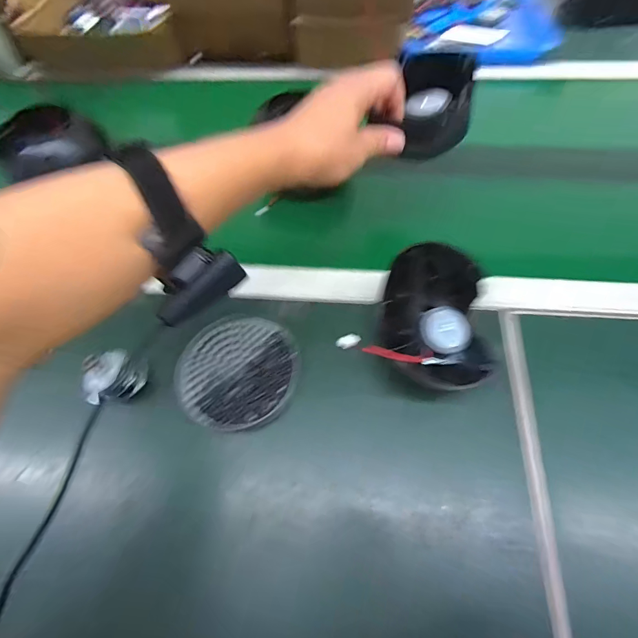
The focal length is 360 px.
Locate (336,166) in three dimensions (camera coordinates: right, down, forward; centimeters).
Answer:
(1.3, -11.8, 27.7)

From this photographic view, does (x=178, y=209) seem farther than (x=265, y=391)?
No

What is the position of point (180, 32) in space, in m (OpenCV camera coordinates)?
(-0.232, -0.481, 0.604)

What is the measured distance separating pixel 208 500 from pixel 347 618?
0.25 m

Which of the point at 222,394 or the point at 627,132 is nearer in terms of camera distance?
the point at 222,394

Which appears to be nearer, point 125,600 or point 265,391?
point 265,391

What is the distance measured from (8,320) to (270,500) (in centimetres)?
44.4

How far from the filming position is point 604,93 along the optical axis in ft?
2.51

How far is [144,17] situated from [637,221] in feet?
3.58

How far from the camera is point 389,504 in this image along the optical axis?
523mm

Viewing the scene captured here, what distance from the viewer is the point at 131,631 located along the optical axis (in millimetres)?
416

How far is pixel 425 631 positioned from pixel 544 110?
105.8 cm

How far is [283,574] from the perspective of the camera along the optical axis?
0.51 metres

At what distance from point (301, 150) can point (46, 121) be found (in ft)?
1.25

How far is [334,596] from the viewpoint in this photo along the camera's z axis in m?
0.50

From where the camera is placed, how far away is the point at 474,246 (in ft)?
3.50

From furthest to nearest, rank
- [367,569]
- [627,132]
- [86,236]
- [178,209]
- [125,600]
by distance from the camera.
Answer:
1. [627,132]
2. [367,569]
3. [125,600]
4. [178,209]
5. [86,236]

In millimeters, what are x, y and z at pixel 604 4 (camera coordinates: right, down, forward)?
(482, -534, 600)

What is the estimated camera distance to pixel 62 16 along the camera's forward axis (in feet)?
2.22

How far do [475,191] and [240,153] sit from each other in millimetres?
973

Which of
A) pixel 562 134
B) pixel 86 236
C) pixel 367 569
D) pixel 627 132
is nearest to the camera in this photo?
pixel 86 236

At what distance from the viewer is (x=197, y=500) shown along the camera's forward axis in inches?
19.24

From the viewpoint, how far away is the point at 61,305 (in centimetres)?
19.8
